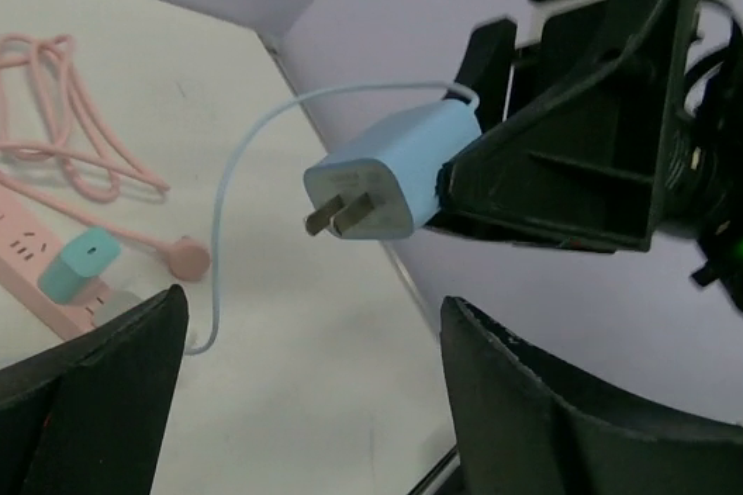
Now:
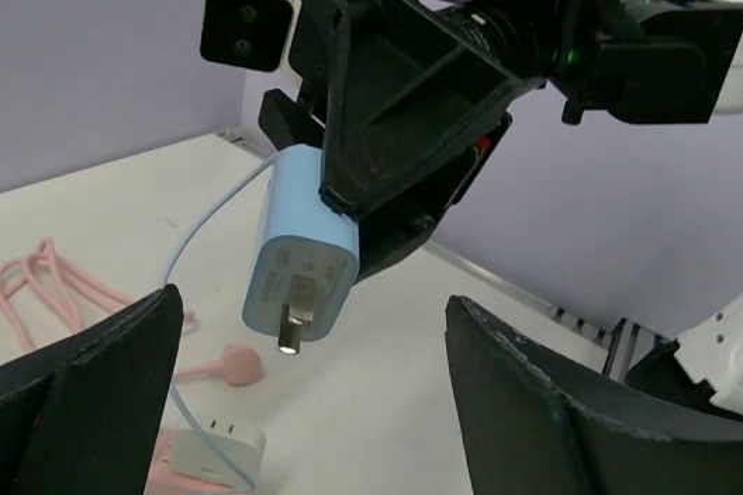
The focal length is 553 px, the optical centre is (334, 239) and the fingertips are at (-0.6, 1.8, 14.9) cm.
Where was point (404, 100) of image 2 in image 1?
[570, 168]
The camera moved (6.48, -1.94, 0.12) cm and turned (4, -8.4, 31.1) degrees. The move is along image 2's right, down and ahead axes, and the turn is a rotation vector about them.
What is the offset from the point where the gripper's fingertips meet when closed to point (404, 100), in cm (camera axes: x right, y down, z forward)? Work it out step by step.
Match in image 1: (570, 168)
Lens distortion: small
Without the rotation = (570, 168) rotated by (-4, 8.4, -31.1) degrees = (598, 62)
Parallax in x = 598 - 404 = 194 px
Pixels from centre = 598 - 334 = 264 px
Depth = (focal length × move right - pixels from centre × move ahead) / parallax = (553 × 6.48 - 264 × 0.12) / 194 = (3583.44 - 31.68) / 194 = 3551.76 / 194 = 18.3 cm
Right of the camera = (x - centre x) × depth / focal length = (404 - 334) × 18.3 / 553 = 2.3 cm
Down from the camera = (y - centre y) × depth / focal length = (100 - 239) × 18.3 / 553 = -4.6 cm
From the fingertips = (right, down, depth) - fingertips = (2.3, -4.6, 18.3) - (-0.6, 1.8, 14.9) = (2.9, -6.4, 3.4) cm
Between the fingers? no
